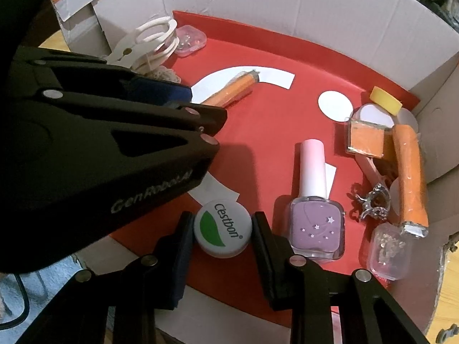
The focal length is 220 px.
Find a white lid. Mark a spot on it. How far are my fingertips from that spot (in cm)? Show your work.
Where the fingertips would meet: at (223, 223), depth: about 12.9 cm
White lid: at (222, 225), depth: about 10.9 cm
Ahead = object depth - fingertip depth = 10.9 - 12.9 = -2.0 cm
Right of the fingertips: about -0.1 cm
Down from the fingertips: about -0.5 cm
Straight-line distance = sqrt(ahead^2 + right^2 + down^2) = sqrt((-2.0)^2 + (-0.1)^2 + (-0.5)^2) = 2.1 cm
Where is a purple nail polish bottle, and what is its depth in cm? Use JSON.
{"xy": [315, 233], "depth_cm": 11.3}
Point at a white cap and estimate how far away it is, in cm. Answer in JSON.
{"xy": [313, 175], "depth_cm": 13.5}
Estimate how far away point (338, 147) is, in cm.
16.0
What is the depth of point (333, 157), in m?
0.157
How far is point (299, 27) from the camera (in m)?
0.174
